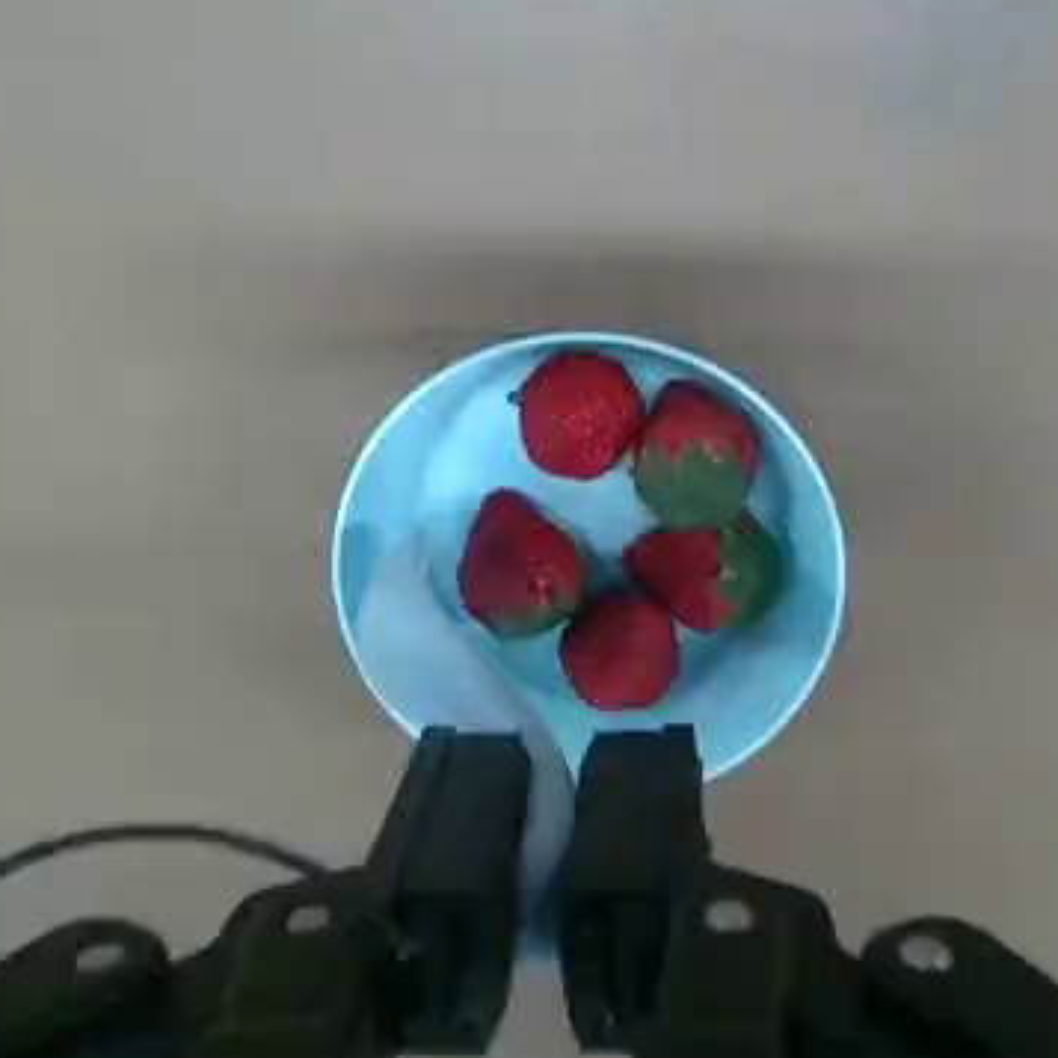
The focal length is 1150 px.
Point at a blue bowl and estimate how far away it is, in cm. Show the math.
Location: (448, 446)
Endpoints: (337, 527), (845, 571)
Apparent span = √((845 - 337)² + (571 - 527)²) = 510 px
True span ≈ 11.8 cm
Distance = focal length · true span / apparent span = 1150 · 11.8 / 510 = 26.6 cm
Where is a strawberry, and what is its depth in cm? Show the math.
Location: (520, 576)
Endpoints: (471, 530), (565, 616)
Apparent span = √((565 - 471)² + (616 - 530)²) = 127 px
True span ≈ 3.2 cm
Distance = focal length · true span / apparent span = 1150 · 3.2 / 127 = 29.0 cm
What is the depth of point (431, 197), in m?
0.289
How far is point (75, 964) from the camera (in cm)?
9.7
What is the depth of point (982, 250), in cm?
29.2
